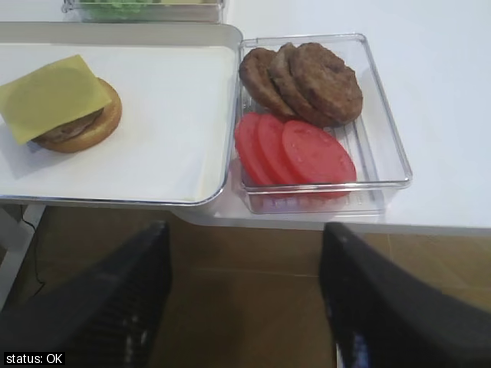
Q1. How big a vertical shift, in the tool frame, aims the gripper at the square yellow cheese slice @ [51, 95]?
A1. 0.3 centimeters up.

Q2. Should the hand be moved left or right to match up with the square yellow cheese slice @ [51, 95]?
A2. Left.

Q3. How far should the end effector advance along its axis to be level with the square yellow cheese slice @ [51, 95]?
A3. About 26.1 centimeters.

